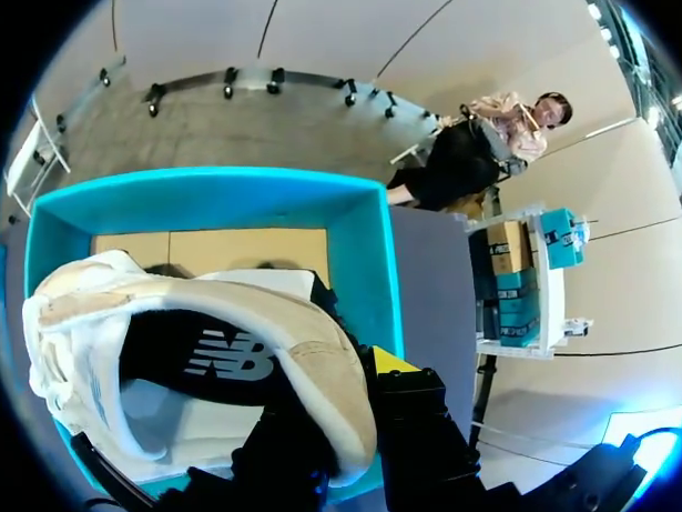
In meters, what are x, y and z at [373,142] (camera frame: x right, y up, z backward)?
(0.203, 0.754, -1.414)

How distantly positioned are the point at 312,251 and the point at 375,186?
141 mm

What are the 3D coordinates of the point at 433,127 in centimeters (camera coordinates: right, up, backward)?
(79.7, 115.7, -173.8)

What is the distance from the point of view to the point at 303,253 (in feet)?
0.983

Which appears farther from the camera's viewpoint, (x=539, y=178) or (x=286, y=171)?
(x=539, y=178)

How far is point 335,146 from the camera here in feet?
4.225

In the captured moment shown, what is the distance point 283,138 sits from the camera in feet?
3.804

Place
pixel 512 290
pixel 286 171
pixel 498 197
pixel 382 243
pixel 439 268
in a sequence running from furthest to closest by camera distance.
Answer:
pixel 498 197 > pixel 512 290 > pixel 439 268 > pixel 382 243 > pixel 286 171

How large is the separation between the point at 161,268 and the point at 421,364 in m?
0.418

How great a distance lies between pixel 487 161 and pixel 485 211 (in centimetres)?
118.5

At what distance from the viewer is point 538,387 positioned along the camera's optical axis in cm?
99.0

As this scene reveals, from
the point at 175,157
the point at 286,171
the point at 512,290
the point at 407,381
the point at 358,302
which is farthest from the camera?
the point at 512,290

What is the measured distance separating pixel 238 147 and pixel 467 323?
1244 mm

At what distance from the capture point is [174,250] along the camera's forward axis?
0.234 metres

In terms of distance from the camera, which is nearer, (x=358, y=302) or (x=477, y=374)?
(x=358, y=302)

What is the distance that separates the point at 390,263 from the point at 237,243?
0.188 metres

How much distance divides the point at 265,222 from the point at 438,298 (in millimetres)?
314

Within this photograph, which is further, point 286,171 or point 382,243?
point 382,243

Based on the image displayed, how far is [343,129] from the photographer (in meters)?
1.337

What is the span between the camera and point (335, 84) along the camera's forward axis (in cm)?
138.1

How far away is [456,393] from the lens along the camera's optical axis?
37.6 centimetres

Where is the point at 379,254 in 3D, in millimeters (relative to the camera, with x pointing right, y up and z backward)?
(33, 1, -196)

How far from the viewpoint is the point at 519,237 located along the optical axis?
1.008m
